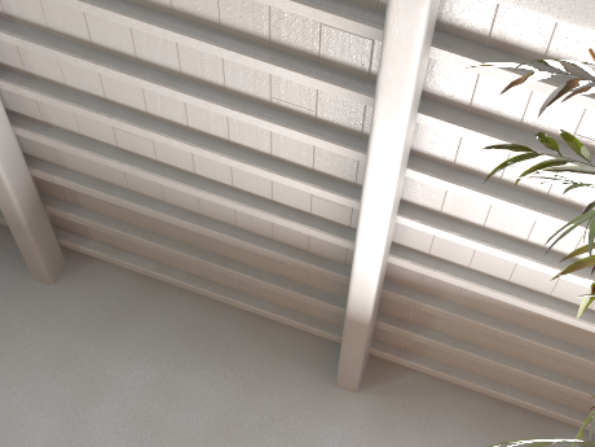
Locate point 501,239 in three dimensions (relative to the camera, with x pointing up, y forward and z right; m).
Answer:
(-0.07, 5.15, 0.92)

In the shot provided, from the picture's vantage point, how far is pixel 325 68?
14.8 feet

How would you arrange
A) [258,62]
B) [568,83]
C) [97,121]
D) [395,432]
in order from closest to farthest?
[568,83] < [258,62] < [97,121] < [395,432]

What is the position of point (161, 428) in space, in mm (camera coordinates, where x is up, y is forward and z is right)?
(-1210, 6763, -807)

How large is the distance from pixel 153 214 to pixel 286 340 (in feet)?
4.39

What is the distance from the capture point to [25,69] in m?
5.46

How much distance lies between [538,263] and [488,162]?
0.68 meters

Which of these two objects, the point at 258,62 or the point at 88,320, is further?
the point at 88,320

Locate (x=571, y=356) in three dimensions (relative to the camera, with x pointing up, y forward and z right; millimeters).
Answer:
(-684, 5813, 1406)

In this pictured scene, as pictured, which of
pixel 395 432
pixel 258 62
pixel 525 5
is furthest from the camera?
pixel 395 432

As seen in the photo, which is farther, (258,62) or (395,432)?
(395,432)

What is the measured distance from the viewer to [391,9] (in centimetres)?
365

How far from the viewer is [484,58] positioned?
403cm

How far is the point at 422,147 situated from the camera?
4.76m

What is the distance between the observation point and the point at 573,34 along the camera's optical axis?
12.6ft

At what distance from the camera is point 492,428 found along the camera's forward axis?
22.3ft

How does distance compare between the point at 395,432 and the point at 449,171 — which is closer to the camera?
the point at 449,171

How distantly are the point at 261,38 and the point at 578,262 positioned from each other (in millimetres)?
2150

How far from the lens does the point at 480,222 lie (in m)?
5.11

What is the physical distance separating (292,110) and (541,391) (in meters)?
2.60

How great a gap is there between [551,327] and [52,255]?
10.00 feet

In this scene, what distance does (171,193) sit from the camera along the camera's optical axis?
6045 mm

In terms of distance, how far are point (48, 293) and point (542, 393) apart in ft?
10.1
